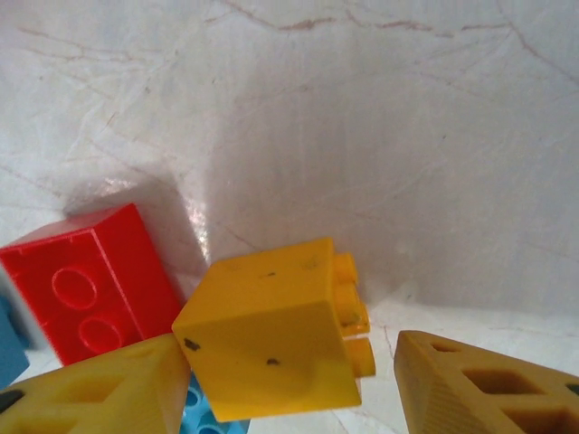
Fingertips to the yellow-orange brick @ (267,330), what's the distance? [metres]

0.018m

